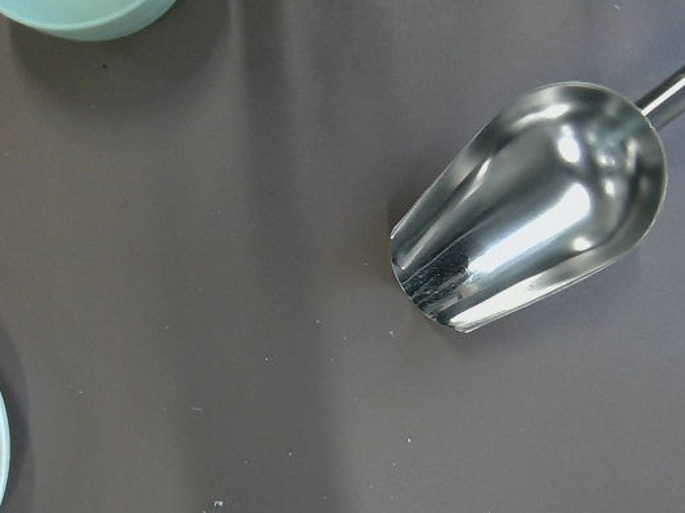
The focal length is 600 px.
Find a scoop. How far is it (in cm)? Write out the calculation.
Pixel: (530, 223)
Edge pixels: (548, 86), (637, 241)
Span in pixels = √((637 - 548)² + (241 - 86)²) = 179 px
True span ≈ 9.1 cm
Depth = focal length × true span / span in pixels = 600 × 9.1 / 179 = 30.5 cm
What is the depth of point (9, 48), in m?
0.368
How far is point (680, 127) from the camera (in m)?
0.341
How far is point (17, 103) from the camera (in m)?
0.368
